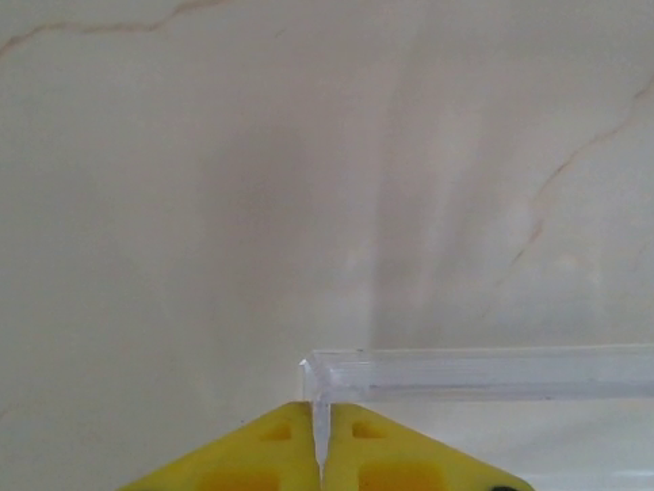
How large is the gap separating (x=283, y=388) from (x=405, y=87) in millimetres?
96

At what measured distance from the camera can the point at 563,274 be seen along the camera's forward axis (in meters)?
0.17

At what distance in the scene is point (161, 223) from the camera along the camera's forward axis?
0.490 feet

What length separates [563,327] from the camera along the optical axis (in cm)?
17.1

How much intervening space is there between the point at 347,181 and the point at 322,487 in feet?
0.34

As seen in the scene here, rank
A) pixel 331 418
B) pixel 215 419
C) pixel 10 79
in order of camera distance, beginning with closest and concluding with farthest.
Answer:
pixel 331 418
pixel 10 79
pixel 215 419

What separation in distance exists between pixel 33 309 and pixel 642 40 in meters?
0.20

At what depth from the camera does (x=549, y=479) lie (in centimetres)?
17.9

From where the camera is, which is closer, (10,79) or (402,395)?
(10,79)

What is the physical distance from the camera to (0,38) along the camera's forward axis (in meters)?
0.14

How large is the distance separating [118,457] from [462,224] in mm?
124

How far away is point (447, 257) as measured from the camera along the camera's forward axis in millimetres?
162

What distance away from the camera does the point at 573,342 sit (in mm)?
172

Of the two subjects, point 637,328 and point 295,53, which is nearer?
point 295,53

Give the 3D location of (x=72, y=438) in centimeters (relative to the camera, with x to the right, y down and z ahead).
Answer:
(-7.5, 5.7, 15.5)

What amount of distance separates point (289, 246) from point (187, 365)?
0.05 meters

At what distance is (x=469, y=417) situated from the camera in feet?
0.56

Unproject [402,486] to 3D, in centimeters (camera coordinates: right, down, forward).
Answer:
(1.0, 3.3, 7.3)

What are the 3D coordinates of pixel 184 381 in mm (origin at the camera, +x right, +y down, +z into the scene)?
(-42, 40, 157)

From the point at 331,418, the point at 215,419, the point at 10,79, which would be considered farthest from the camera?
the point at 215,419

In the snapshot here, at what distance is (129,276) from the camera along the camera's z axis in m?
0.15

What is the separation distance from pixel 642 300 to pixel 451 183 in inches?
2.98
